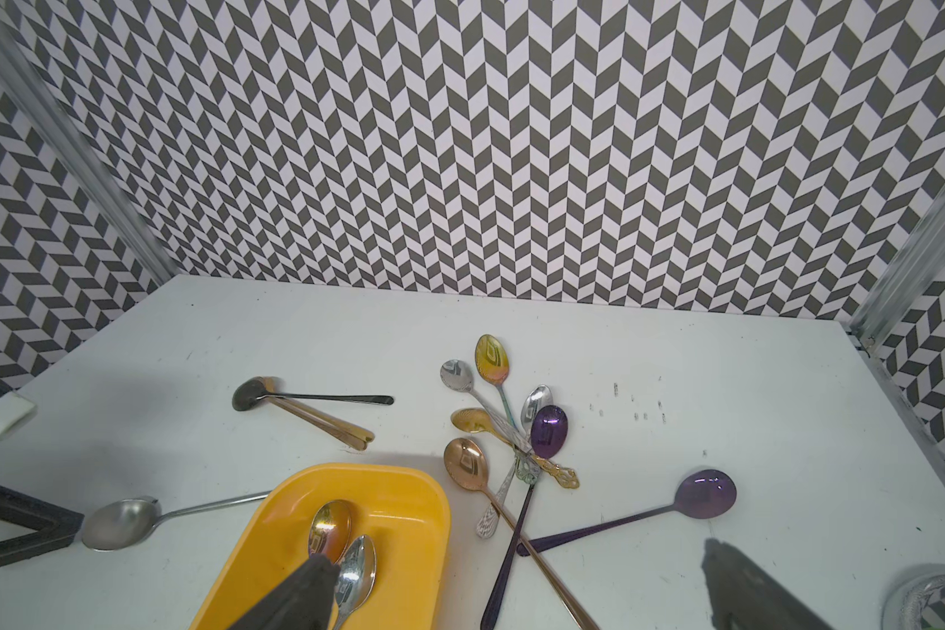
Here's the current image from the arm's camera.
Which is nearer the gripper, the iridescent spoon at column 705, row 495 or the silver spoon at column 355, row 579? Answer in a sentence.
Considering the silver spoon at column 355, row 579 and the iridescent spoon at column 705, row 495, the one nearest the gripper tips turns out to be the silver spoon.
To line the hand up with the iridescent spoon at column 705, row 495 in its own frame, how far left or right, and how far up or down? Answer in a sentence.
To line the gripper up with the iridescent spoon at column 705, row 495 in its own frame, it should move 19.7 cm to the right and 18.9 cm down.
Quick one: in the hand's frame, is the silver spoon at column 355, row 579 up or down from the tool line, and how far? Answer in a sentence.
The up/down offset of the silver spoon at column 355, row 579 from the tool axis, in the end effector's frame, is 20.4 cm down.
